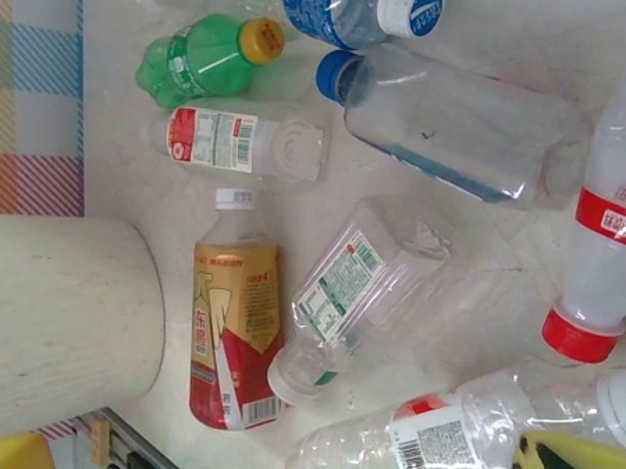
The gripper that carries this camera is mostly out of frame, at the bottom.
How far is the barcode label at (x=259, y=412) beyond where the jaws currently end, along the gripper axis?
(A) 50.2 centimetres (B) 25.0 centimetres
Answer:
B
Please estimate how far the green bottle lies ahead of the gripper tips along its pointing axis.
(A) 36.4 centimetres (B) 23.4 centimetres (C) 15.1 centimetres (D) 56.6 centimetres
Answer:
A
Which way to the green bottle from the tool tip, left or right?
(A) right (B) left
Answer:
B
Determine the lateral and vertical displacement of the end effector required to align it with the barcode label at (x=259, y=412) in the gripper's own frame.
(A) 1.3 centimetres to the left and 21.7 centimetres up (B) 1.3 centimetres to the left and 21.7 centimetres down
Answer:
B
